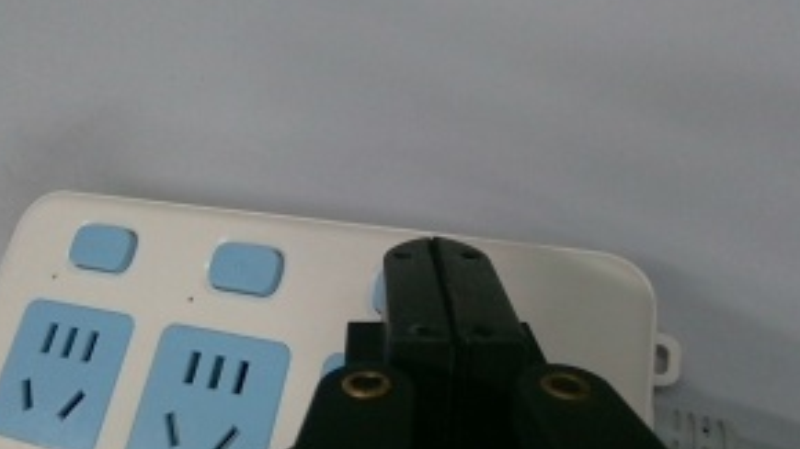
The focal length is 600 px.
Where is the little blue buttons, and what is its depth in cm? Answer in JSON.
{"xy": [246, 268], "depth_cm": 14.3}
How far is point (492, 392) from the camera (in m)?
0.074
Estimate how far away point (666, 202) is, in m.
0.155
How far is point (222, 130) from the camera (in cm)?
19.6
